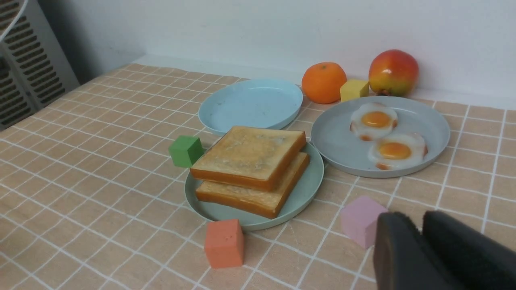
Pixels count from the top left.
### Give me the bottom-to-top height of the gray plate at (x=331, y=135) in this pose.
1.8 cm

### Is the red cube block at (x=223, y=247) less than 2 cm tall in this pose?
no

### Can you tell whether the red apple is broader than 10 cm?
no

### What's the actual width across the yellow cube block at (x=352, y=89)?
4.7 cm

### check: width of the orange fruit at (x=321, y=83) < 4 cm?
no

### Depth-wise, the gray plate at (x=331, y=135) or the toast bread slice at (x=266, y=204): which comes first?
the toast bread slice

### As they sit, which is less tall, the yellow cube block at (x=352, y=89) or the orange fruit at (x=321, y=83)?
the yellow cube block

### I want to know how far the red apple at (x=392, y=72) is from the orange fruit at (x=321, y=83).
11.1 cm

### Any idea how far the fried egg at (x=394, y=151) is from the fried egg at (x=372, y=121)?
8.1 cm

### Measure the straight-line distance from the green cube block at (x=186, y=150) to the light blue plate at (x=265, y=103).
19.6 cm

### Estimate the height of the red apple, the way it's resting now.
7.3 cm

